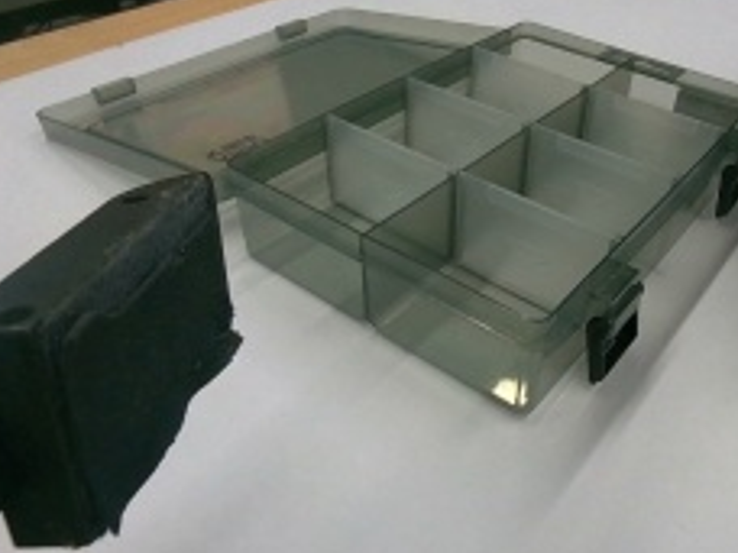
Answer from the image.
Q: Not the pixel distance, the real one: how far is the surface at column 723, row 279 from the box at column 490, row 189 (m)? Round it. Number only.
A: 0.10
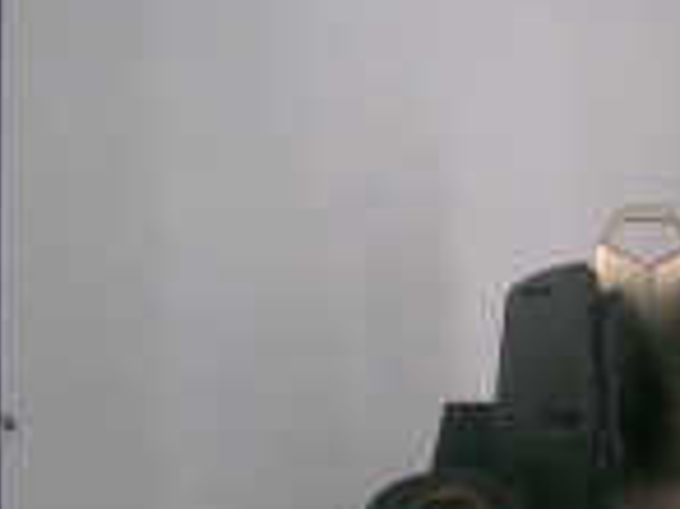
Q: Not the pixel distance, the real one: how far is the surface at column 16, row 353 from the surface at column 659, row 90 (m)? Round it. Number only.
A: 0.12
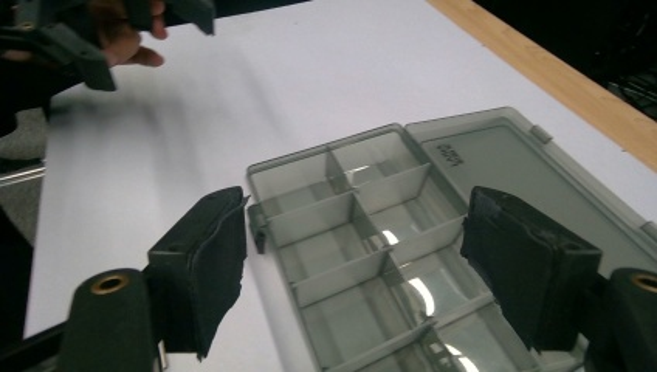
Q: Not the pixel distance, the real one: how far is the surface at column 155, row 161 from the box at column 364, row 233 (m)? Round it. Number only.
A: 0.20
